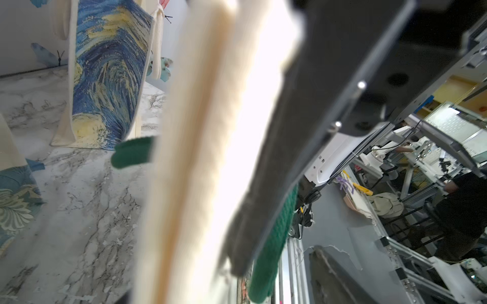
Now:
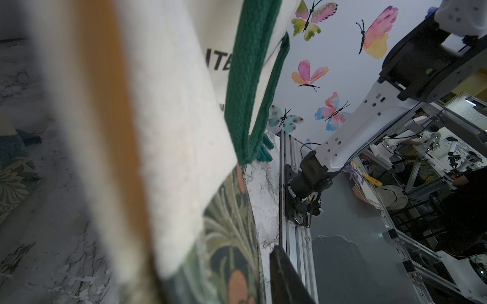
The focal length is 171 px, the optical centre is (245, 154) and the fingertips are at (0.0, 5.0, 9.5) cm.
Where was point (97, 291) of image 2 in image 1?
out of view
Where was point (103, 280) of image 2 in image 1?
[101, 299]
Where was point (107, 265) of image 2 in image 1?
[105, 284]
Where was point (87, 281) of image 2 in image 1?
[86, 300]
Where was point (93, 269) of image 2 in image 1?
[92, 288]
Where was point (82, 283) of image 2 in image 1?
[81, 301]
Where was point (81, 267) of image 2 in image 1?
[80, 286]
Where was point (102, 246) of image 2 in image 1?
[101, 265]
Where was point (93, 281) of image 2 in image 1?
[91, 299]
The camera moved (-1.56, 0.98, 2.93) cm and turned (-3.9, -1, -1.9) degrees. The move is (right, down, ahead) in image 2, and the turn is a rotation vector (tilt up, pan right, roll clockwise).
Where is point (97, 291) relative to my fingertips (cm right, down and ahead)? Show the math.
In image 1: out of view, so can't triangulate
Depth by eye ≈ 21.8 cm
Right of the camera ≈ -19.1 cm
Down from the camera ≈ 16.4 cm
Offset = (right, down, depth) - fingertips = (-19.1, 16.4, 21.8) - (0.0, 5.0, 9.5) = (-19.1, 11.4, 12.3) cm
Is that point where the fingertips would close? no
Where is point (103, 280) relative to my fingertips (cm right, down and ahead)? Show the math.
In image 1: (101, 299)
Lens distortion: small
With the camera's turn undone = (101, 299) rotated by (3.9, 1, 1.9) degrees = (109, 274)
Disparity in x = 109 - 103 = 6 px, too small to triangulate
Depth by eye ≈ 22.7 cm
Right of the camera ≈ -19.0 cm
Down from the camera ≈ 15.7 cm
Offset = (right, down, depth) - fingertips = (-19.0, 15.7, 22.7) - (0.0, 5.0, 9.5) = (-19.0, 10.7, 13.2) cm
Is that point where the fingertips would close? no
